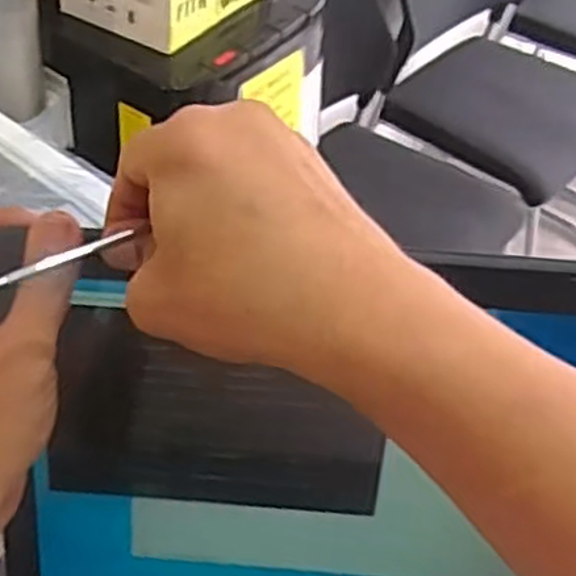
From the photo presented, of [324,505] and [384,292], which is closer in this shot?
[384,292]

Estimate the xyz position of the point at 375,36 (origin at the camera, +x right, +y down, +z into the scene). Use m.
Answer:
(0.178, -0.516, 1.815)

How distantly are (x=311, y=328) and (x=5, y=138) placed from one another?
60.8 centimetres

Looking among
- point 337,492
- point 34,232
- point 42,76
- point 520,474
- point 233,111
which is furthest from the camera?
point 42,76

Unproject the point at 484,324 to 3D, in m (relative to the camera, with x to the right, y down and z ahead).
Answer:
(0.059, 0.011, 0.276)

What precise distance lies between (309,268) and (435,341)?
1.69 inches

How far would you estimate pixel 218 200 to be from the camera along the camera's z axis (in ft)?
0.944

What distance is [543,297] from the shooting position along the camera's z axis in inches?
14.92

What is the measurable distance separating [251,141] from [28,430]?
0.455 ft

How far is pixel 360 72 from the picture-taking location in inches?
72.69

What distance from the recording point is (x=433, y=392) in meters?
0.265

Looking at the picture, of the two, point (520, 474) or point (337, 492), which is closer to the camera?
point (520, 474)

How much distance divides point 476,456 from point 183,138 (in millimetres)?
137

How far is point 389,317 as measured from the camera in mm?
268

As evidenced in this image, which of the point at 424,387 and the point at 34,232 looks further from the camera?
the point at 34,232

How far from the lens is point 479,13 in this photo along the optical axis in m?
2.200

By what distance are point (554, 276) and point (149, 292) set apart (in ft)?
0.565

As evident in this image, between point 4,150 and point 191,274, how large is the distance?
21.38 inches

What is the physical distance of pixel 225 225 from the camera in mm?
285

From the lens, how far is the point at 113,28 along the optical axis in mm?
1011

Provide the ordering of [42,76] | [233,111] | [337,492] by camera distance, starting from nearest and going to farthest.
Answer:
[233,111]
[337,492]
[42,76]

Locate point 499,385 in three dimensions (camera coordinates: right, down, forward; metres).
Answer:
(0.060, 0.028, 0.263)

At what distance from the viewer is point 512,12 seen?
224.6 cm
